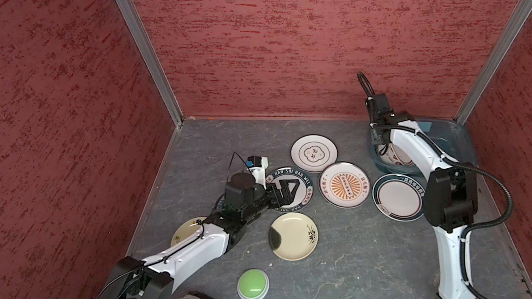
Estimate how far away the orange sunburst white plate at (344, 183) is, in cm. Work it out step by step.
Actual span ≈ 17.8 cm
Edge pixels: (319, 183), (370, 183)
Span in pixels = 370 - 319 = 51 px
Focal length ≈ 290 px
Depth = focal length · actual span / span in pixels = 290 · 17.8 / 51 = 101.2 cm
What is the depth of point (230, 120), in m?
1.248
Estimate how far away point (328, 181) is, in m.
1.040
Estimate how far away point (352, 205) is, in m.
0.974
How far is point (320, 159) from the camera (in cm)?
110.5
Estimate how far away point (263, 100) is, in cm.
120.5
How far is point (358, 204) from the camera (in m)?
0.971
